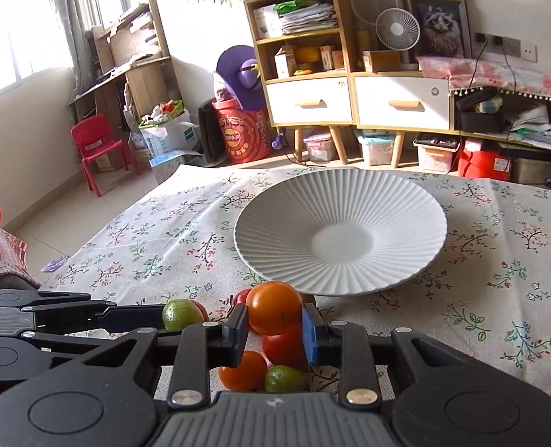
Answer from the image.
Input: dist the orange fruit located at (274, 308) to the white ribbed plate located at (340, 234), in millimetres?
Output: 195 millimetres
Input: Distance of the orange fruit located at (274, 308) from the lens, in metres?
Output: 0.130 metres
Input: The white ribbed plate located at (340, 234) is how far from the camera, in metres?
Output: 0.311 metres
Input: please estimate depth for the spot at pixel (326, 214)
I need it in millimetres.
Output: 334 millimetres
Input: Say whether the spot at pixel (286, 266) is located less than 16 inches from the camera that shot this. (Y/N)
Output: Y
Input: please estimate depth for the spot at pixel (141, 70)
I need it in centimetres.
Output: 151.2 centimetres
